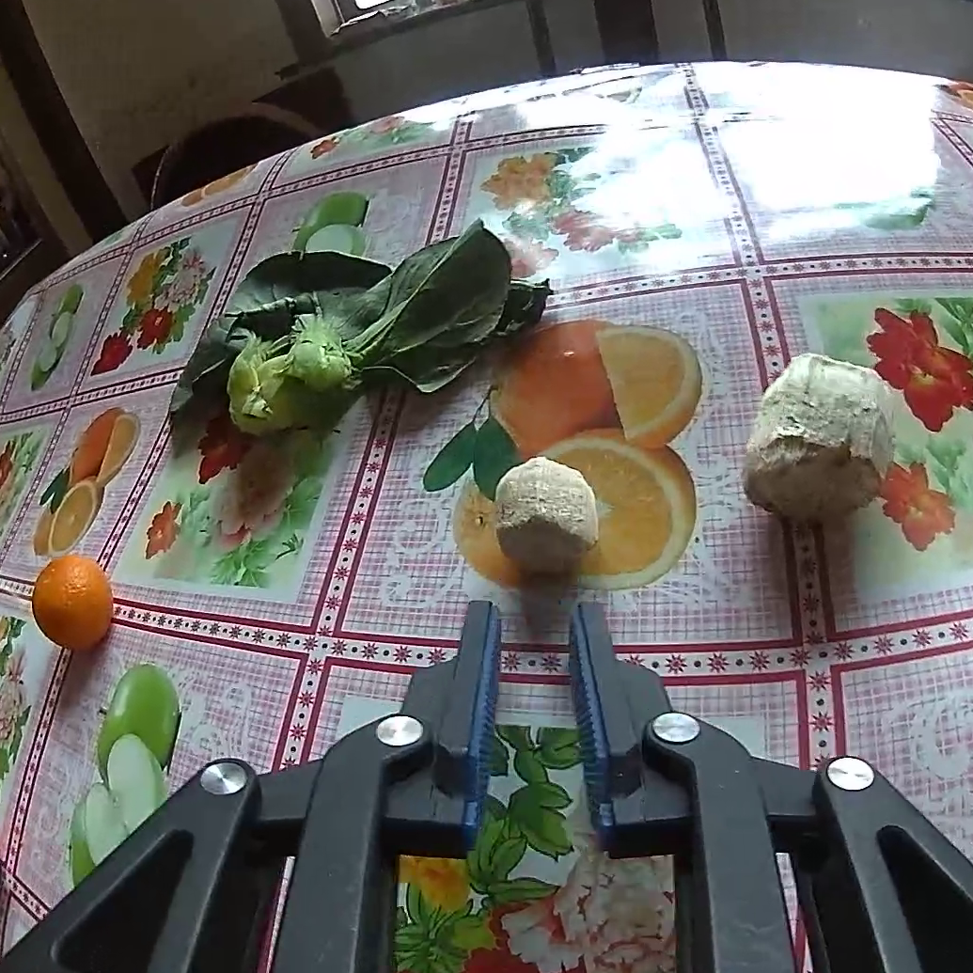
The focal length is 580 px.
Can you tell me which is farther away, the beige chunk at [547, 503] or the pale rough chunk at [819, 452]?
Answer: That would be the beige chunk.
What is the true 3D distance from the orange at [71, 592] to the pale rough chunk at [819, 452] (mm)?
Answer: Looks like 224 millimeters.
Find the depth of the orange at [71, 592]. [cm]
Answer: It's about 14.8 centimeters away.
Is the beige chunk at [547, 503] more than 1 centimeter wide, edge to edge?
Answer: Yes.
